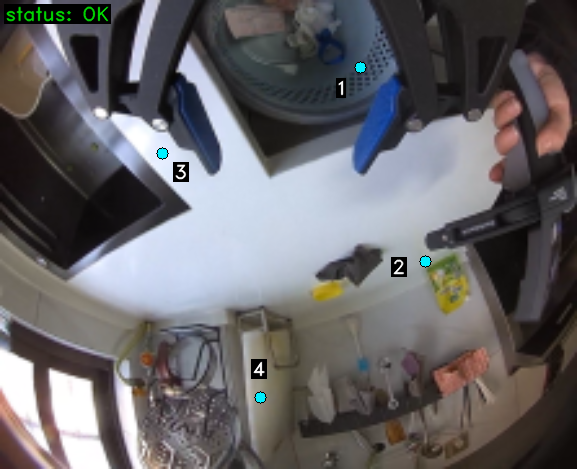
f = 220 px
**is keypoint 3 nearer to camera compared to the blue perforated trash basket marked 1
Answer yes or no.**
Yes

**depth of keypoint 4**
37.6 centimetres

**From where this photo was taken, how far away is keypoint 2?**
55.5 centimetres

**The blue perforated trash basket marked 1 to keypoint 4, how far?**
65.4 centimetres

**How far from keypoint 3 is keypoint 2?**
67.0 centimetres

